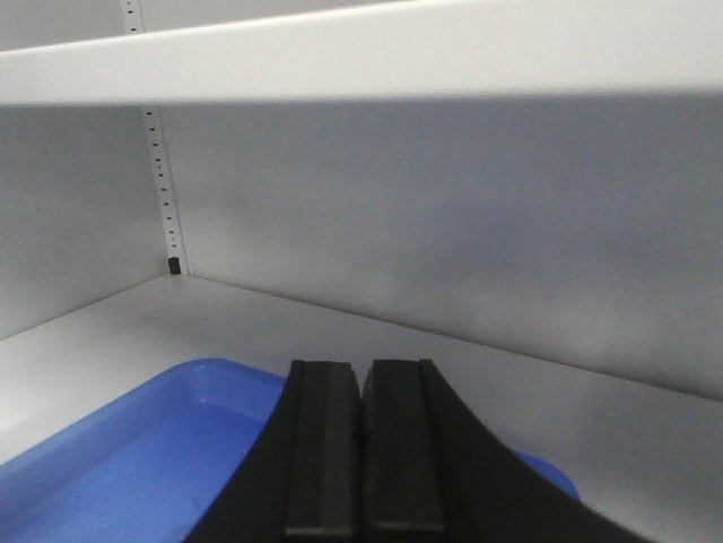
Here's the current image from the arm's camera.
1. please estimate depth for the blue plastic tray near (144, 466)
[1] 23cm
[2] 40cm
2
